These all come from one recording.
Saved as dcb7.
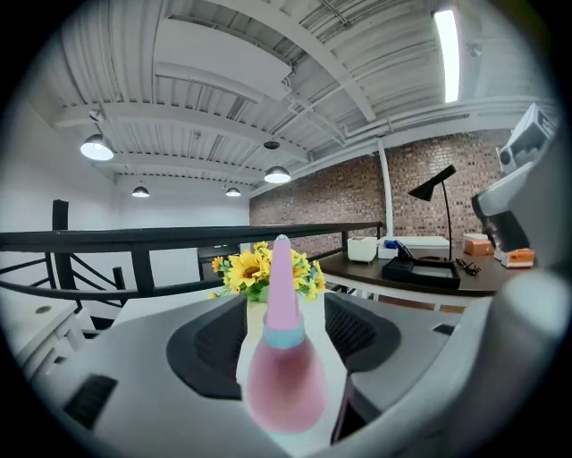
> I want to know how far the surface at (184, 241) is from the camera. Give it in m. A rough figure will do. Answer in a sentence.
The camera is separated from the surface at (184, 241) by 0.5 m.
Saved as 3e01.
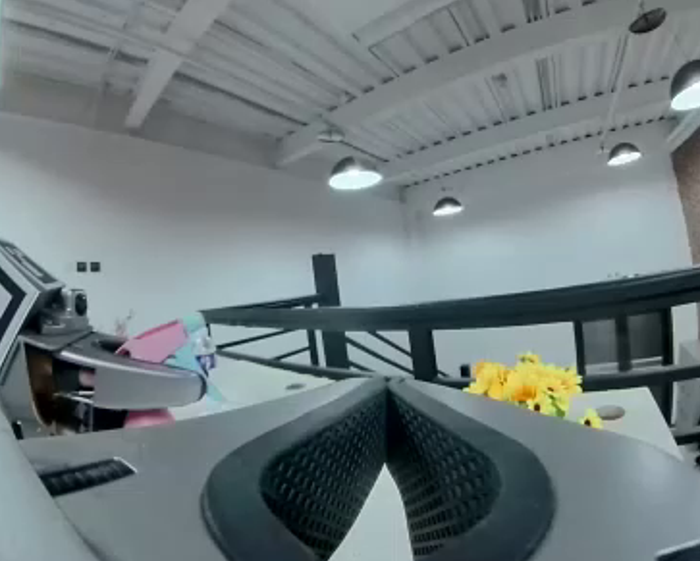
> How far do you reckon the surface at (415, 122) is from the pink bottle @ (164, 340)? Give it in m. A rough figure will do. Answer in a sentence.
Going straight from the surface at (415, 122) to the pink bottle @ (164, 340) covers 4.2 m.
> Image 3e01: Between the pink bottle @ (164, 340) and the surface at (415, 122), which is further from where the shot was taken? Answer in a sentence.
Measured from the camera, the farther of the surface at (415, 122) and the pink bottle @ (164, 340) is the surface at (415, 122).
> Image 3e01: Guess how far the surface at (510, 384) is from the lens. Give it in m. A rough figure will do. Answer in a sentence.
The surface at (510, 384) lies at roughly 0.4 m from the camera.
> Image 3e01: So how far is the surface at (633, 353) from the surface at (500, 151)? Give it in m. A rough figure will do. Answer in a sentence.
Measured point to point, the surface at (633, 353) and the surface at (500, 151) are 4.9 m apart.
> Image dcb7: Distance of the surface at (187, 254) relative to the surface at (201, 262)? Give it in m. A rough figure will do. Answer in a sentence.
The distance of the surface at (201, 262) from the surface at (187, 254) is about 1.1 m.
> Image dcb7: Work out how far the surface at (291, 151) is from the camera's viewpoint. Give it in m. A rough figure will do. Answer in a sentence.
The distance from the camera to the surface at (291, 151) is 3.4 m.
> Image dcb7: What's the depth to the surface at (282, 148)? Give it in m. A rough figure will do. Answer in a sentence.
The distance between the lens and the surface at (282, 148) is 3.2 m.
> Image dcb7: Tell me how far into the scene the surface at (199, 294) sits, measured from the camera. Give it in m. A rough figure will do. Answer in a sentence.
The distance from the camera to the surface at (199, 294) is 0.4 m.
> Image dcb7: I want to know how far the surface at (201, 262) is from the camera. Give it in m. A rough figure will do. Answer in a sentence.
The camera sees the surface at (201, 262) at a depth of 5.4 m.
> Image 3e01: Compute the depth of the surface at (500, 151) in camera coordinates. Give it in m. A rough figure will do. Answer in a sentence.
Along the camera's viewing axis, the surface at (500, 151) is 4.5 m out.
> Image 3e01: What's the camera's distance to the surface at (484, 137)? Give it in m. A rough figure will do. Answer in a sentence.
In camera coordinates, the surface at (484, 137) has a depth of 3.8 m.
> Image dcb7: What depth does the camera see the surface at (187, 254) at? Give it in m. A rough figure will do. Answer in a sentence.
The surface at (187, 254) has a depth from the camera of 4.5 m.
